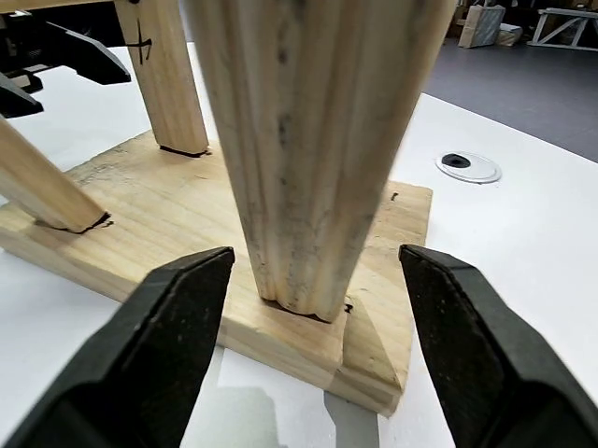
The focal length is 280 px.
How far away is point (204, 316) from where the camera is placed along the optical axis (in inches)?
3.08

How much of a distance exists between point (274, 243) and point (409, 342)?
2.84 inches

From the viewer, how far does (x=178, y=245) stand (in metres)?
0.158

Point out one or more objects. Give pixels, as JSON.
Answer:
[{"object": "round cable grommet", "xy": [468, 166]}]

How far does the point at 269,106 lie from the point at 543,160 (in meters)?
0.336

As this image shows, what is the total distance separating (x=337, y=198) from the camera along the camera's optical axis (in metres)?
0.072

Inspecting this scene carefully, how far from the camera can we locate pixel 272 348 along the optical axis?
12.3cm

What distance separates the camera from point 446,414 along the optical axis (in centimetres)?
7.2

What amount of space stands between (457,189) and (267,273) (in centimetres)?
20.5

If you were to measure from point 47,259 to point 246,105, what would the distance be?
17.9 centimetres

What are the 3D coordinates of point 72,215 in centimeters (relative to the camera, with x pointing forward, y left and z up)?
(16.0, 13.4, 1.3)

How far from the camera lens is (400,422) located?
0.118 m

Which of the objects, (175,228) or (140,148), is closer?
(175,228)

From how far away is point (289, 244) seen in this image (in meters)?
0.091

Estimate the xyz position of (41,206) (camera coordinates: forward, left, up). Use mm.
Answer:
(150, 142, 17)

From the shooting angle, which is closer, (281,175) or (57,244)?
(281,175)

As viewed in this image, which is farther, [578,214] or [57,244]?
[578,214]

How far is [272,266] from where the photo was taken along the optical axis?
104mm
